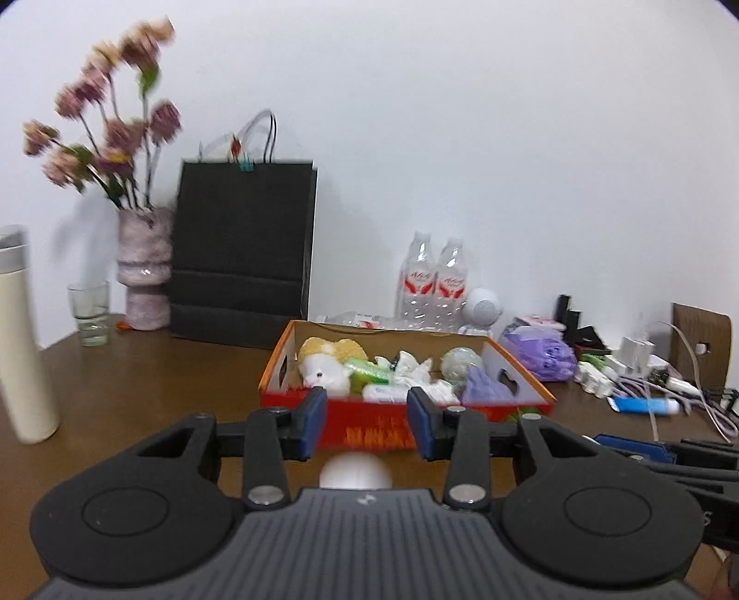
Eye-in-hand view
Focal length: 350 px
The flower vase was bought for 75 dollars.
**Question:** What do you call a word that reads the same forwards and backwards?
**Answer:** A palindrome

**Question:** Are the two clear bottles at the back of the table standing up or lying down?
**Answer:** Both bottles are standing upright.

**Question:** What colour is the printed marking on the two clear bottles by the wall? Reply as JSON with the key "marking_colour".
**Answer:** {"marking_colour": "red"}

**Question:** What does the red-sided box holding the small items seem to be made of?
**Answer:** Cardboard

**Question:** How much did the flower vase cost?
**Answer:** 75 dollars

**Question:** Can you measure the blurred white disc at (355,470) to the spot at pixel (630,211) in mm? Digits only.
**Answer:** 881

